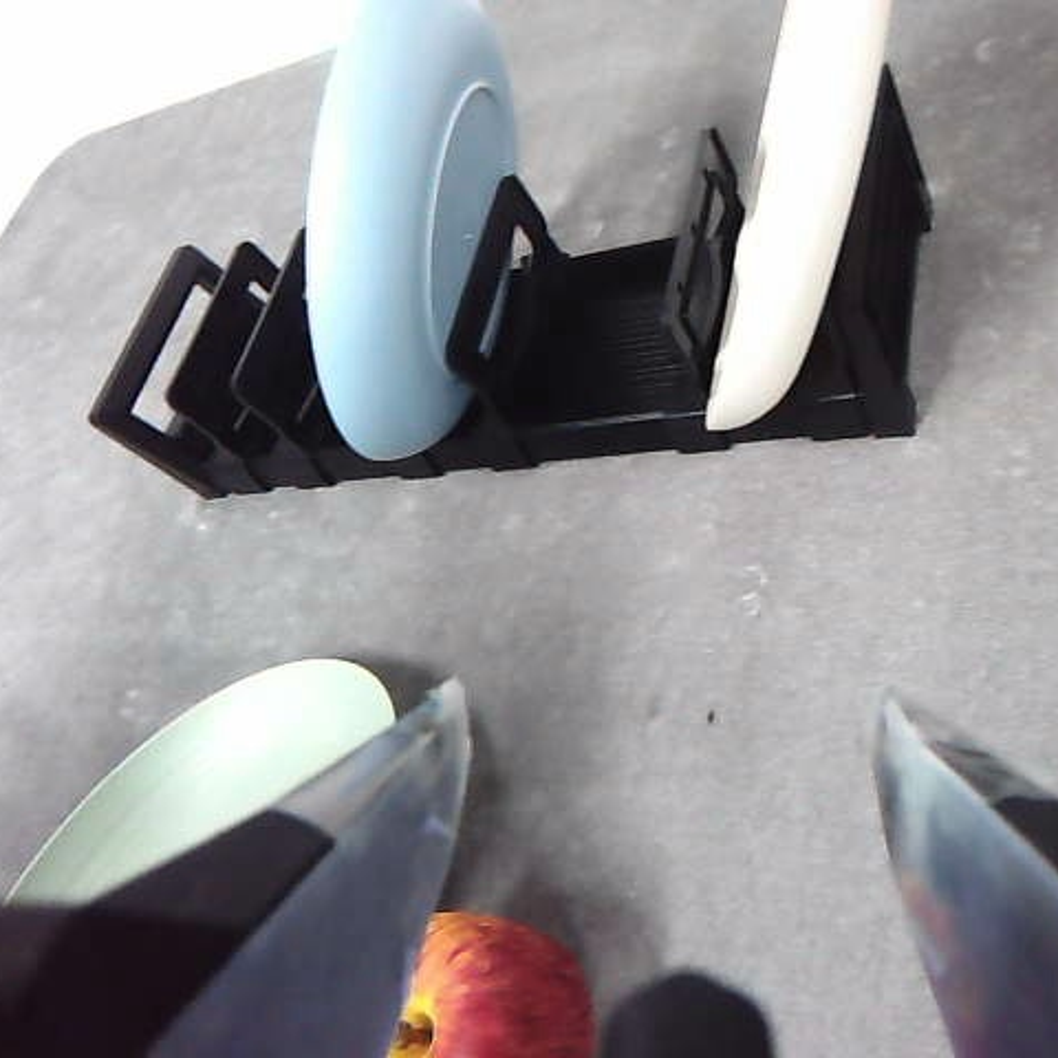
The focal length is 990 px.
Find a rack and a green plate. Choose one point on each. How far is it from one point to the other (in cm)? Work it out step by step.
Rack: pixel (589, 353), depth ≈ 47.5 cm
Green plate: pixel (214, 772), depth ≈ 44.0 cm
Offset across the image ≈ 25.1 cm
Depth offset = 47.5 − 44.0 = 3.5 cm
Total distance = √(offset across the image² + depth offset²) = √(25.1² + 3.5²) = 25.3 cm
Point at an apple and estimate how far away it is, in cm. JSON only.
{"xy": [501, 992], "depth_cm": 28.3}
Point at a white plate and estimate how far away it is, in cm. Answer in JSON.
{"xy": [799, 212], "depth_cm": 26.4}
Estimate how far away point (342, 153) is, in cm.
31.4
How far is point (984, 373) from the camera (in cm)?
38.2
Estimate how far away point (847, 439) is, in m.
0.395
